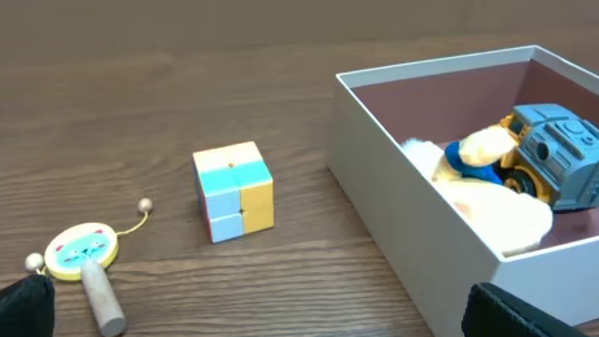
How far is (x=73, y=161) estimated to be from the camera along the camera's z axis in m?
0.383

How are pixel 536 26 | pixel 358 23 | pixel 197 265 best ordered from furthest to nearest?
pixel 536 26
pixel 358 23
pixel 197 265

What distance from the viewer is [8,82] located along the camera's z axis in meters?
0.507

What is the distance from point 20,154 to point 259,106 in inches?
9.76

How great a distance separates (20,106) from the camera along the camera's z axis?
0.458m

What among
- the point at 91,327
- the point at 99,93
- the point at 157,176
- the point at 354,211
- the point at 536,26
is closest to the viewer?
the point at 91,327

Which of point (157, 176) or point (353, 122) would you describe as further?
point (157, 176)

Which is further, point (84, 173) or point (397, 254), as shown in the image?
point (84, 173)

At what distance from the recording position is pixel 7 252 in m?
0.298

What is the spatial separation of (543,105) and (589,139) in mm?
48

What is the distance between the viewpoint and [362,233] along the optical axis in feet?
1.065

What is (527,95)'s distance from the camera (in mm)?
398

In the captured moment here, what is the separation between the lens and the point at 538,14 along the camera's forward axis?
0.646 m

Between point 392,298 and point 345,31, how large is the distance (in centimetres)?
42.9

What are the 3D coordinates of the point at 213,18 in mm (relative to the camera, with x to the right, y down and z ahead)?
(-118, -204, 557)

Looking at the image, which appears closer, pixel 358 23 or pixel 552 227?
pixel 552 227

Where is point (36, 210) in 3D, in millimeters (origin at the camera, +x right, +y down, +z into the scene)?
(-218, 35, 332)

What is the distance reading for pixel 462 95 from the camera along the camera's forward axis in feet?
1.275

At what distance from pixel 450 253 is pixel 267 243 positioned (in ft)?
0.444

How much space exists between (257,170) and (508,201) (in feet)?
0.542

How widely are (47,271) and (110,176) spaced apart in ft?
0.350

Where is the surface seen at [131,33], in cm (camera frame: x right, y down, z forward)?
(-22.9, -18.4, 54.7)

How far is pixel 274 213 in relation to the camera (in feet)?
1.114
